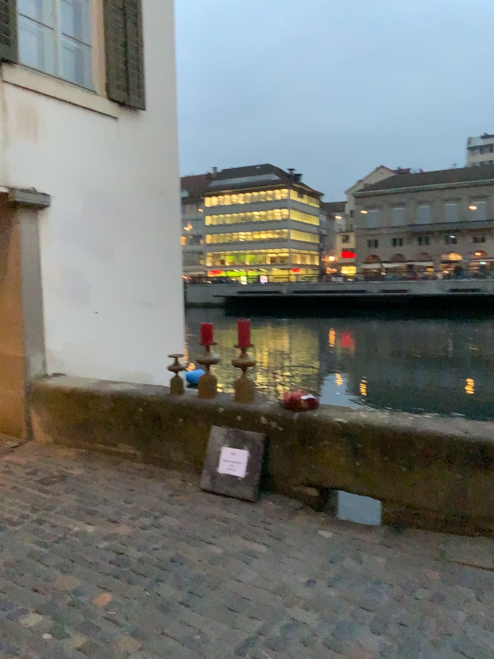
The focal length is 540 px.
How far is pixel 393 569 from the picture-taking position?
9.10 feet

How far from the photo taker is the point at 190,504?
3.61 meters

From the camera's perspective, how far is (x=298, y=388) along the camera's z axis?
3930 mm

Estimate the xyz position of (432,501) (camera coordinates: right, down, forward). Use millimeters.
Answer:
(1111, 1071, 3246)

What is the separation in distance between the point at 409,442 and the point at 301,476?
79cm

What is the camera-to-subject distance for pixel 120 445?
447cm

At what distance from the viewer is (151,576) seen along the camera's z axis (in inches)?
105

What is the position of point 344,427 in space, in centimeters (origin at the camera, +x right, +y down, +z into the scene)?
(64, 68, 351)

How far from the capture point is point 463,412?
138 inches

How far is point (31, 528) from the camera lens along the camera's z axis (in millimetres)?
3197

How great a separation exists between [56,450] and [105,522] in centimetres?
156

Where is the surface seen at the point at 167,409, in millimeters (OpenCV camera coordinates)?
(-615, 680, 4258)

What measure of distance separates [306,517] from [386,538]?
0.52 m

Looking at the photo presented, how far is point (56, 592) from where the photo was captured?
98.8 inches

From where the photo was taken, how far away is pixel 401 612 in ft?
7.73

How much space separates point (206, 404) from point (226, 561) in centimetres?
145

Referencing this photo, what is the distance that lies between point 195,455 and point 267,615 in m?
1.84
